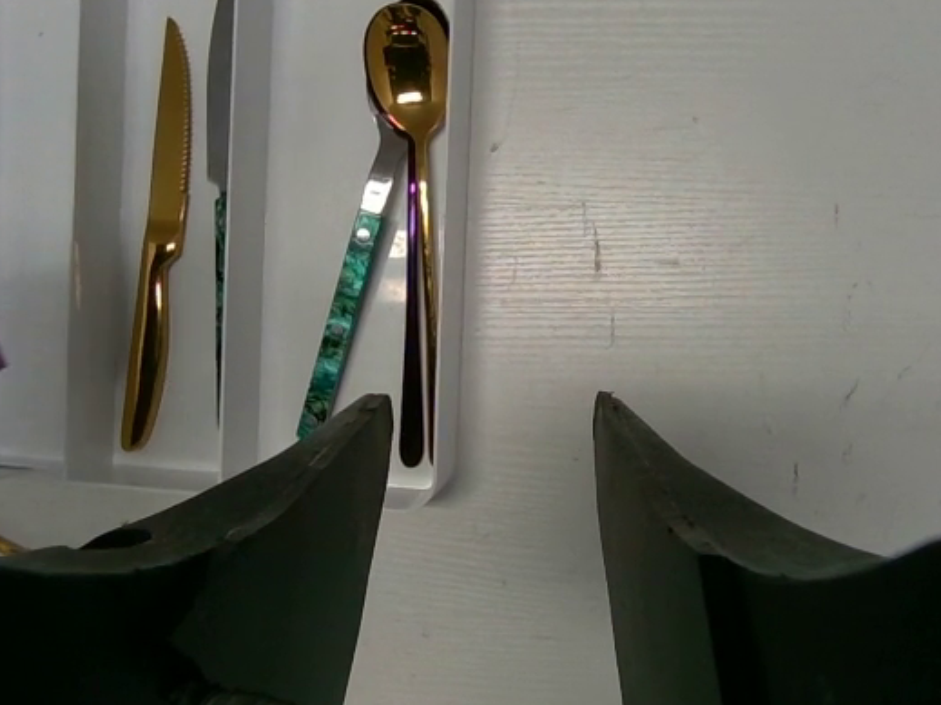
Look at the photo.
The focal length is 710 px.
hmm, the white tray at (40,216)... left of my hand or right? Left
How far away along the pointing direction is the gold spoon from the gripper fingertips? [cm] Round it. 21cm
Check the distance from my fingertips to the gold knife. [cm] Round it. 27cm
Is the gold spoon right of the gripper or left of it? Left
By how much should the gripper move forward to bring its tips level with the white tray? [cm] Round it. 20cm
